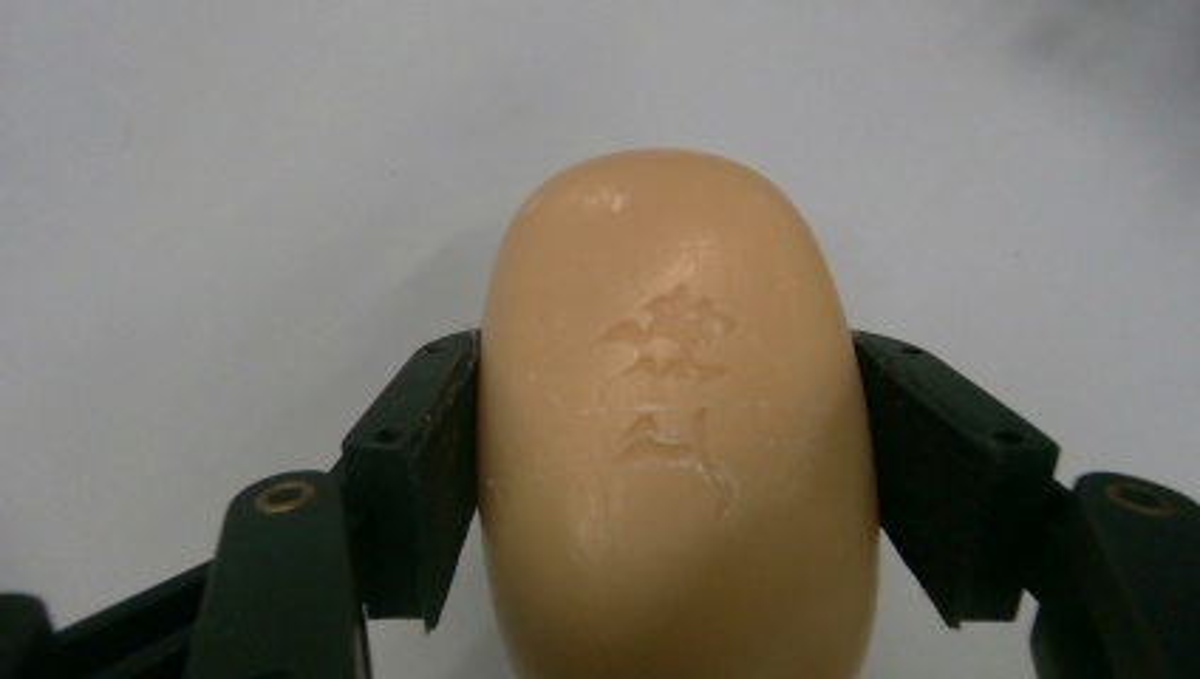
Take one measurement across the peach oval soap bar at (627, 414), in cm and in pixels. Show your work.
Actual span ≈ 5.2 cm
Opposite edges: (479, 414), (864, 414)
Span in pixels = 864 - 479 = 385 px
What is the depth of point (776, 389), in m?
0.078
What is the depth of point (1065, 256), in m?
0.165
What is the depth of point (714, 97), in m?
0.184
